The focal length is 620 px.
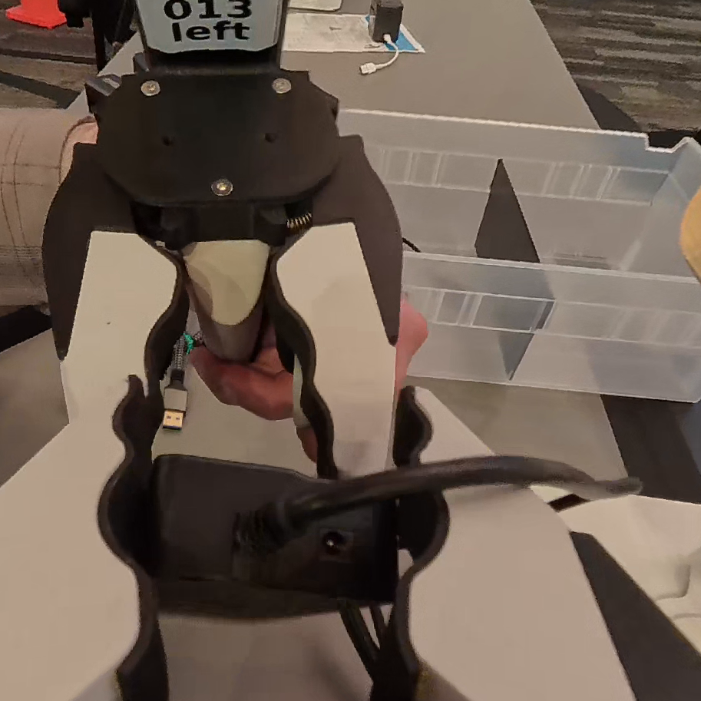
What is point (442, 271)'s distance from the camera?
383 millimetres

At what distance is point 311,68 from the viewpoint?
43.23 inches

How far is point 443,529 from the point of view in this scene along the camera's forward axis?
0.09m

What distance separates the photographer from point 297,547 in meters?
0.10

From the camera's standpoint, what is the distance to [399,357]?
0.720 ft

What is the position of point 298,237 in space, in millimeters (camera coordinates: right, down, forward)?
(-16, -31, 185)

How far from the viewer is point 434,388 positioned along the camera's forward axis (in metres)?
0.44

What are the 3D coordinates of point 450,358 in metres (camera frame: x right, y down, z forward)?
(0.065, 0.009, 0.436)

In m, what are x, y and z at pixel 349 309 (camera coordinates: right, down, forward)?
(-0.001, -0.010, 0.177)

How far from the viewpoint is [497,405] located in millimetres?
439

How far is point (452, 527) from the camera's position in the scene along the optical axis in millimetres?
91

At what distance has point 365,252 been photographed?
187mm
